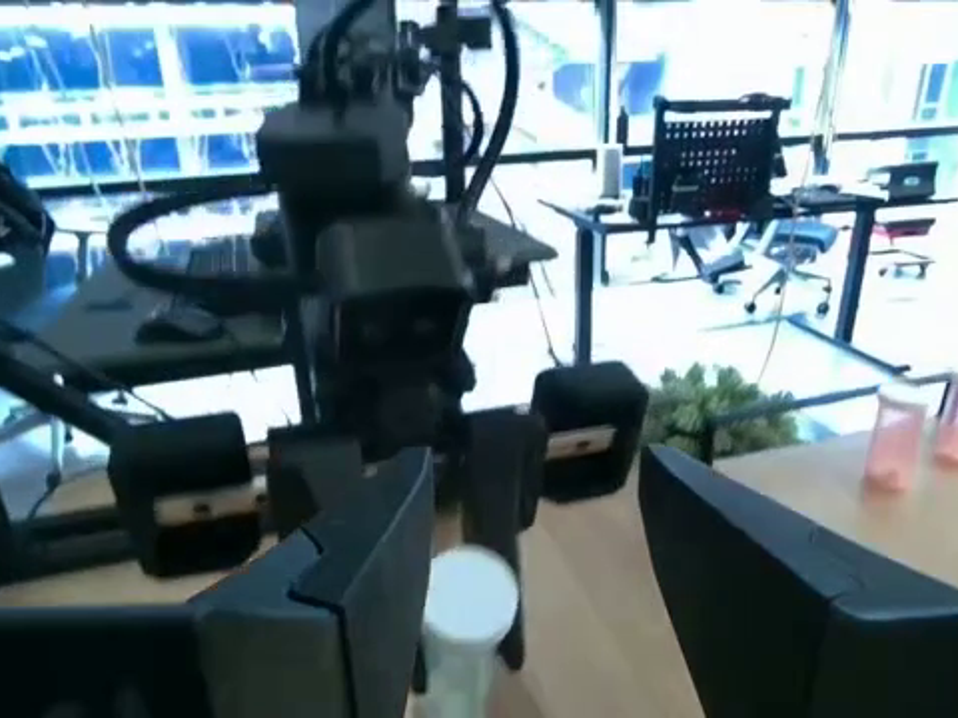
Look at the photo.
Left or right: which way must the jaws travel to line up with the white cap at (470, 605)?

left

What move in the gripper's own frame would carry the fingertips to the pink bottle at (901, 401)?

right by 8.7 inches, then down by 3.6 inches, then forward by 9.1 inches

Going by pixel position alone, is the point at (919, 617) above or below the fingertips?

below

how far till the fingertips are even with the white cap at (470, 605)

1.5 inches

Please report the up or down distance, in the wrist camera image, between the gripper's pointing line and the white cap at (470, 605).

down by 2.4 inches

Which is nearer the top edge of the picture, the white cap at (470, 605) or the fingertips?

the fingertips

